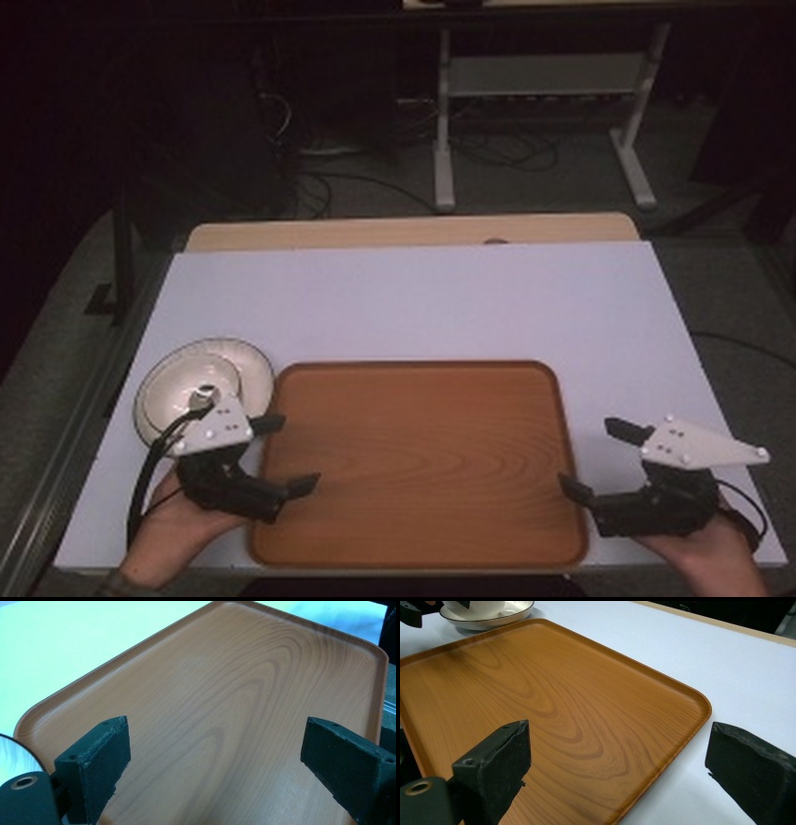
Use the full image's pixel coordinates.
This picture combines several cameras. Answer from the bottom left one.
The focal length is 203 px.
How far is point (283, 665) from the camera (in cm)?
25.4
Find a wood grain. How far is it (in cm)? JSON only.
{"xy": [219, 717], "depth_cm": 19.5}
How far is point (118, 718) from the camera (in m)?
0.09
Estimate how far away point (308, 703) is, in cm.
21.6
